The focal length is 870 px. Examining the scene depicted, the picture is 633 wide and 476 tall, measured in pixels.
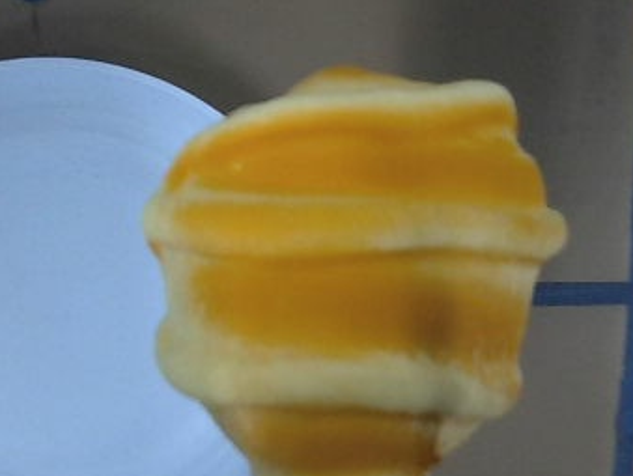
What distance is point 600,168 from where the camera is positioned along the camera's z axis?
36.3 cm

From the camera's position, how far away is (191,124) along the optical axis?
31.2 cm

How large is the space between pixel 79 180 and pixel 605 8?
21.9 centimetres

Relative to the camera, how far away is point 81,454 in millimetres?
346

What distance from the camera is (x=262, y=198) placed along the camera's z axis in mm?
123

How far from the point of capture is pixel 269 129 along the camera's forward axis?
126 mm

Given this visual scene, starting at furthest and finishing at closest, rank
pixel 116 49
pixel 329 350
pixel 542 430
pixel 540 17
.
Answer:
pixel 542 430 → pixel 540 17 → pixel 116 49 → pixel 329 350

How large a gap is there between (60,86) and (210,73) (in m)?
0.058

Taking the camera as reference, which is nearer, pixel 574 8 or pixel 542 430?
pixel 574 8

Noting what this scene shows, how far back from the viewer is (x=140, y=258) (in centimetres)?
33.5

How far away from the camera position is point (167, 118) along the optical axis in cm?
31.2

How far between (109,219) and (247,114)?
0.212 metres

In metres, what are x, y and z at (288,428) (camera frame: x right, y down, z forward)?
(-0.004, 0.026, 0.120)

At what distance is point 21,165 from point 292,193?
0.224m

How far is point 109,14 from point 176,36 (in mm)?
26

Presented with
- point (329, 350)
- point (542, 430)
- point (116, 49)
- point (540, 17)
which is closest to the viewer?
point (329, 350)

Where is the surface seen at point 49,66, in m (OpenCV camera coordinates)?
(-0.092, -0.059, 0.293)

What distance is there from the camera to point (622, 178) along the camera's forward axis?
36.6cm

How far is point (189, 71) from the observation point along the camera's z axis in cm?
32.7

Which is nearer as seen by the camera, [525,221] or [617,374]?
[525,221]

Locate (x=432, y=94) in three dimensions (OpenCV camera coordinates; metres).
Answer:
(0.017, -0.021, 0.128)

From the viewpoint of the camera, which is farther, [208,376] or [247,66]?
[247,66]

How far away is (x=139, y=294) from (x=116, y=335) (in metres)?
0.019
